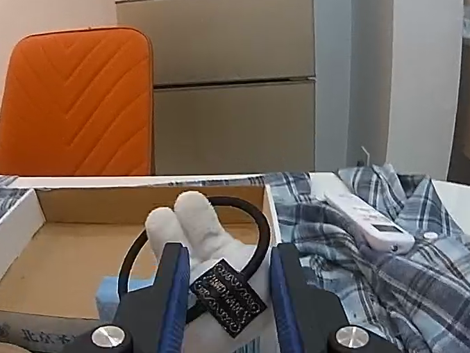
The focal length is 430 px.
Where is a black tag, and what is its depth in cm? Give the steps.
Location: (227, 295)
Endpoints: (210, 313), (247, 281)
Size in the image = √((247 − 210)² + (313 − 281)²) = 49 px
Physical size ≈ 1.4 cm
Depth = focal length × physical size / size in the image = 430 × 1.4 / 49 = 12.3 cm
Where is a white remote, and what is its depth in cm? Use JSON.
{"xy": [377, 229], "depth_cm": 32.8}
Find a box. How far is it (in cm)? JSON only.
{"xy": [69, 233], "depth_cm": 39.7}
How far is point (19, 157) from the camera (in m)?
0.76
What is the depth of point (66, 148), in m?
0.73
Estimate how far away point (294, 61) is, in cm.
110.2
